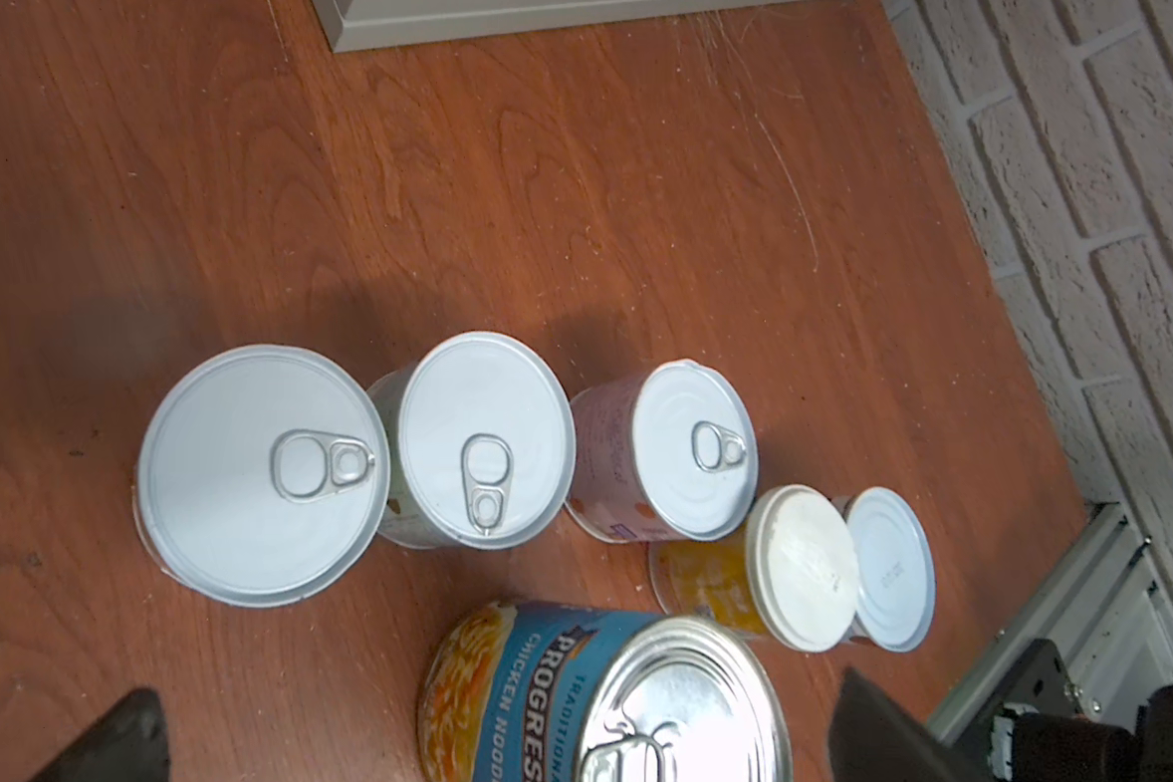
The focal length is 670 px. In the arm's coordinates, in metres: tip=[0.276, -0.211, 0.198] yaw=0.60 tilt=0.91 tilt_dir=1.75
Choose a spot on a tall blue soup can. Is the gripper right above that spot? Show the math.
Tall blue soup can: pixel (596, 766)
Spot straight below the gripper: (255, 639)
Offset right in the picture ≈ 0.077 m
Offset up in the picture ≈ -0.027 m
Picture right, in the arm's axes = (cos(yaw), sin(yaw)) = (cos(0.60), sin(0.60)) = (0.825, 0.565)
Picture up, in the arm's axes = (-sin(yaw), cos(yaw)) = (-0.565, 0.825)
Move = offset right * picture right + offset up * picture up = 0.077 * (0.825, 0.565) + (-0.027) * (-0.565, 0.825) = (0.079, 0.021) m
Goal = tip + move = (0.276, -0.211) + (0.079, 0.021) = (0.355, -0.190) m
Length of the move = sqrt(0.079^2 + 0.021^2) = 0.082 m
Lined up (within 0.02 m)? 0.082 >= 0.02, so no
